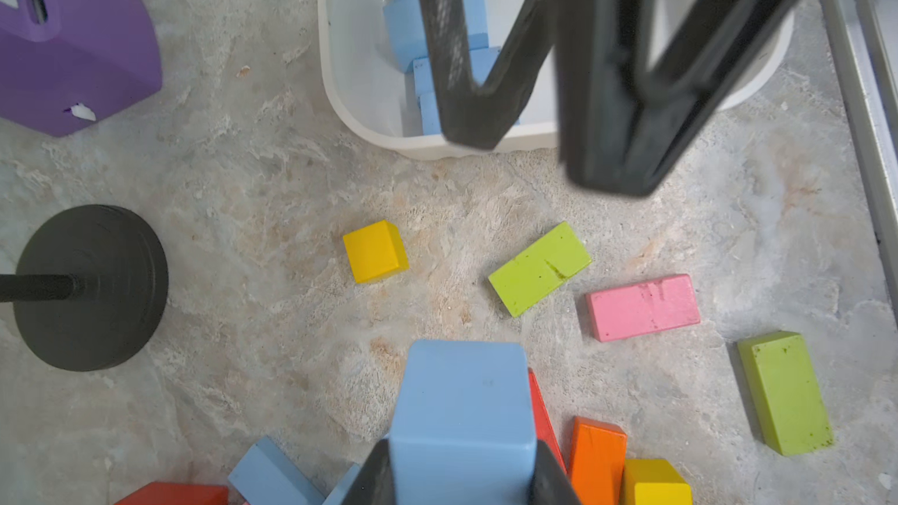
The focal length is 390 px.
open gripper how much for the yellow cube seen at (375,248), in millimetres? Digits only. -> 33
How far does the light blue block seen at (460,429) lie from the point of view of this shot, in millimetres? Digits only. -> 80
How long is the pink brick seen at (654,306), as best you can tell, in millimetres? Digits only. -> 62
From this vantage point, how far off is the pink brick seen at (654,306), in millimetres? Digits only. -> 233
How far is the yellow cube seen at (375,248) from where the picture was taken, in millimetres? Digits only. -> 238
